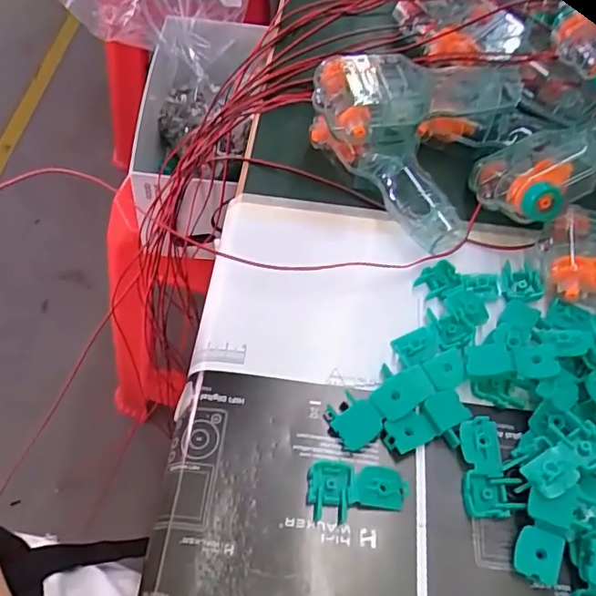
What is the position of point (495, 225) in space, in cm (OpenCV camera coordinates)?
(12.1, -4.4, 34.5)

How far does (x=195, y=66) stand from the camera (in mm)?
545

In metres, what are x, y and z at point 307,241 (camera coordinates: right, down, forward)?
(0.006, -0.034, 0.341)

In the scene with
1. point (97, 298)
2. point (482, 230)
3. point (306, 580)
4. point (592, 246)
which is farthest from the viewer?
point (97, 298)

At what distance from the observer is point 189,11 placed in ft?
1.93

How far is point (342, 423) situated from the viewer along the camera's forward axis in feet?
0.87

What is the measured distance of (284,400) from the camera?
0.902 ft

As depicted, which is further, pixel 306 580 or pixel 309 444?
pixel 309 444

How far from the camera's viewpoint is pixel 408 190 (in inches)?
13.78

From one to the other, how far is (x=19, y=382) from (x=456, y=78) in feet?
3.39

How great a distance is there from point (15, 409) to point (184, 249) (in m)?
0.73

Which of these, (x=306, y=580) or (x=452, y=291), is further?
(x=452, y=291)

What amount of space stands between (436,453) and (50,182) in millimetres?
1089

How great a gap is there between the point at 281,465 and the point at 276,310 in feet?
0.30

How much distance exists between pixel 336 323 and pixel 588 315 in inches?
5.41

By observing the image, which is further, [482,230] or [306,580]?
[482,230]

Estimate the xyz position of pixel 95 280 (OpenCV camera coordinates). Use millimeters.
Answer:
(-422, -37, 1172)

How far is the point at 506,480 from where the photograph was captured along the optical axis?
25.6cm

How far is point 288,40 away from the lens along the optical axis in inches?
16.73

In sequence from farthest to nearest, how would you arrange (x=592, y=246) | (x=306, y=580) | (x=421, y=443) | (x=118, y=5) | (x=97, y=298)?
(x=97, y=298)
(x=118, y=5)
(x=592, y=246)
(x=421, y=443)
(x=306, y=580)

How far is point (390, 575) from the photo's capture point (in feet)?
0.78

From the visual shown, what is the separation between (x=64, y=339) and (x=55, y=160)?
392 mm

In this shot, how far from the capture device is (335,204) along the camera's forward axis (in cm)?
34.5
